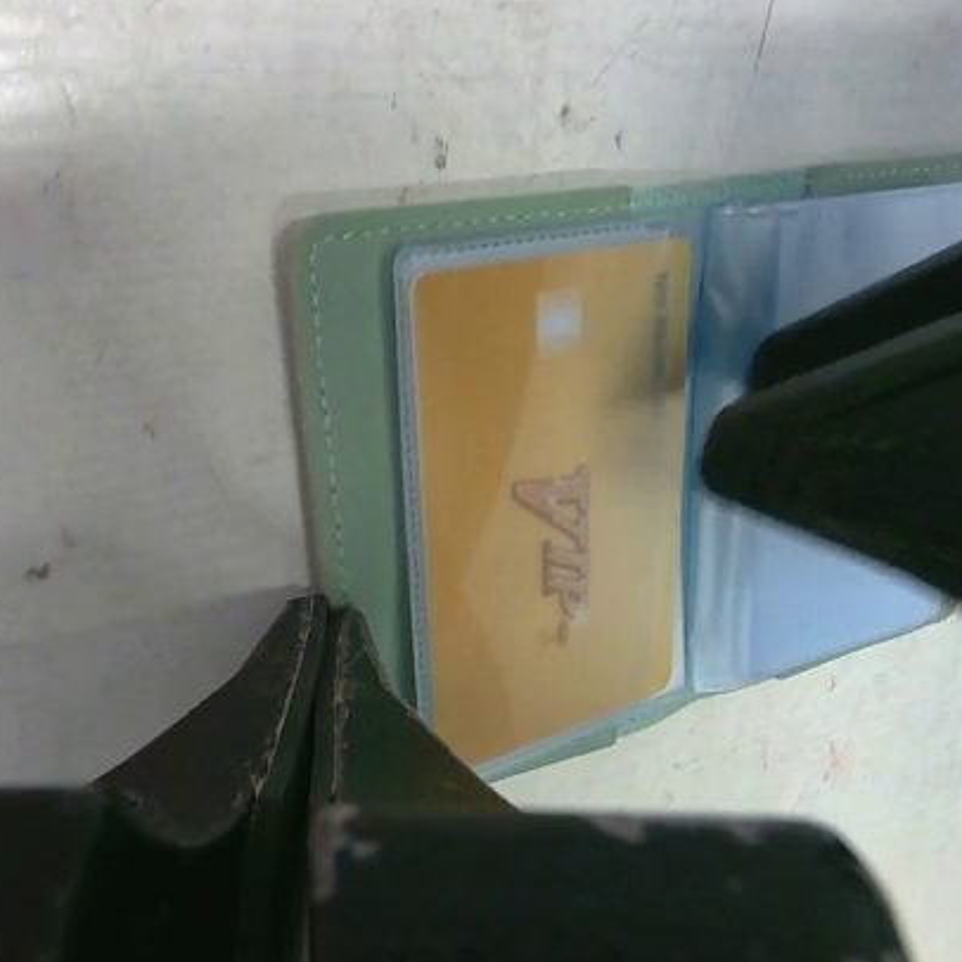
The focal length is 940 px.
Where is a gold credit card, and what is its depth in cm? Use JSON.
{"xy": [548, 361], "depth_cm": 15.5}
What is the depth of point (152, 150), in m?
0.12
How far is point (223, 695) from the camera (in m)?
0.10
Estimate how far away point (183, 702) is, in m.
0.15
